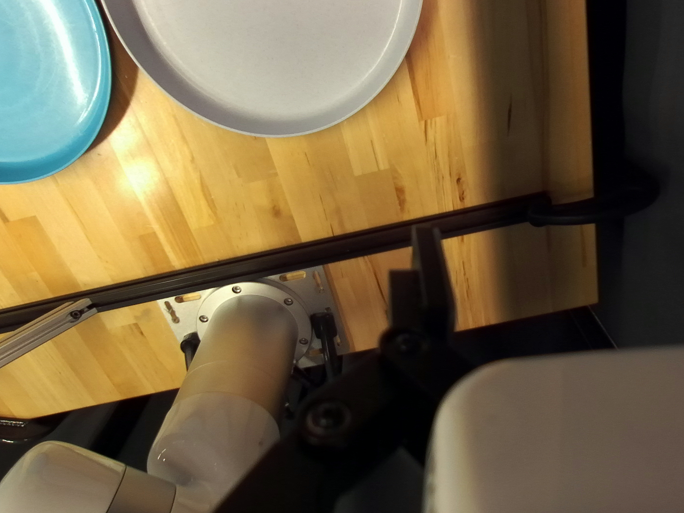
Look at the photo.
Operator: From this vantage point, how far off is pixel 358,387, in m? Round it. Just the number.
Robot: 0.10
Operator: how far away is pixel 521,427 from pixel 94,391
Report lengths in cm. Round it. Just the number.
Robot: 67
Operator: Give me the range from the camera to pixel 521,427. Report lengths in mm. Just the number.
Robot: 67
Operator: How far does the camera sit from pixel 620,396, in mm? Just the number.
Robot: 69
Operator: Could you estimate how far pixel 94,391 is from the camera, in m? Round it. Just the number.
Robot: 0.64
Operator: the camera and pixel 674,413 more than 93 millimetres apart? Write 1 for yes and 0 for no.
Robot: 0
